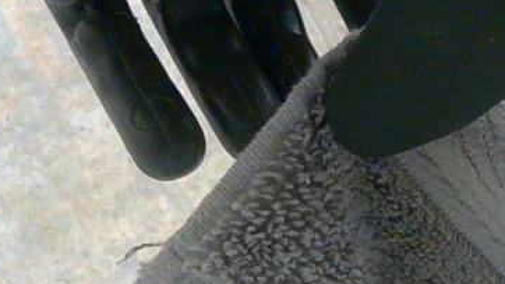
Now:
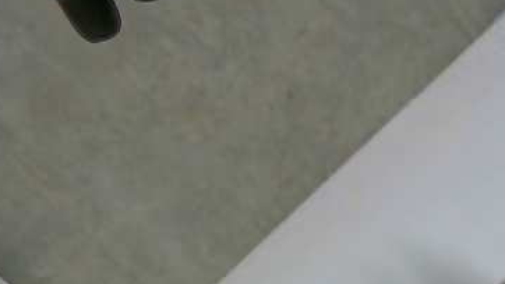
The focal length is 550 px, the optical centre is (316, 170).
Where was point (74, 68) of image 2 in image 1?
[73, 206]
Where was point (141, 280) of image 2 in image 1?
out of view
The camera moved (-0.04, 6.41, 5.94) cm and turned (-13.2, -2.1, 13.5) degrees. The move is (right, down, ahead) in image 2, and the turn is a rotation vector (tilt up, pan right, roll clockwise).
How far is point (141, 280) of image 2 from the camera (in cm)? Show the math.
Same point in image 1: out of view, so can't triangulate
Depth by eye ~ 62.2 cm
